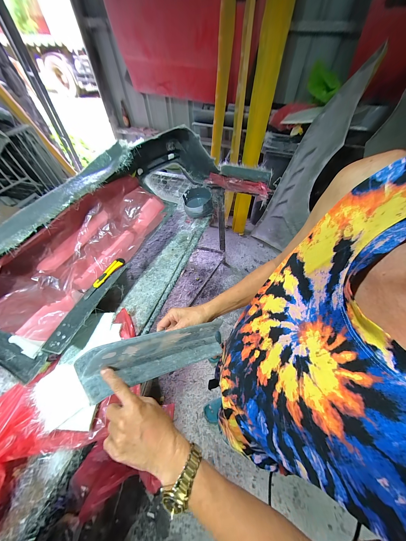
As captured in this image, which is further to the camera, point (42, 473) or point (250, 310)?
point (42, 473)

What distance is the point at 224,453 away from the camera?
39.30 inches

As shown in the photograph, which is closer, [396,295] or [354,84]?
[396,295]

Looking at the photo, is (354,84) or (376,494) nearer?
(376,494)

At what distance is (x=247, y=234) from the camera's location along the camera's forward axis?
2.028m

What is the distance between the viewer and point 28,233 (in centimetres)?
57.1

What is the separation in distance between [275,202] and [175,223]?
107.5 centimetres

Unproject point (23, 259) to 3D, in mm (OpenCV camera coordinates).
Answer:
(-618, -39, 611)

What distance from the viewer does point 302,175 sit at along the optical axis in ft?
4.517

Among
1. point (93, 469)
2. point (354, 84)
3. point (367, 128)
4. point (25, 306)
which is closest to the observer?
point (25, 306)

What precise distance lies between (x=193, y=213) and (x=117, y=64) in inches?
82.03

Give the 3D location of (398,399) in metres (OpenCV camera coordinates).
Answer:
(0.151, 0.100, 0.137)

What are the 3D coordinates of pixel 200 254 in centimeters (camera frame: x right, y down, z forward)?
(-3.0, -16.6, 187.5)

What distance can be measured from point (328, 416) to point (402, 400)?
0.221 ft

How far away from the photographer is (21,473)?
0.461m

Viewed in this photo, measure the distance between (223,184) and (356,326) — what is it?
105.6 centimetres

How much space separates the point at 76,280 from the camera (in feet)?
2.182

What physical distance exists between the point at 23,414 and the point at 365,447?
30.26 inches

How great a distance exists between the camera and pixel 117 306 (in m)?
0.748

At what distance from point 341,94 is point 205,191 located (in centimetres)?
105.4

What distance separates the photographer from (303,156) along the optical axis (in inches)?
52.49

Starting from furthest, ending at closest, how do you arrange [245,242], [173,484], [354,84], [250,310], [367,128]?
[245,242] → [367,128] → [354,84] → [250,310] → [173,484]

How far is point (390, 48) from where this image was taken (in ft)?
2.979
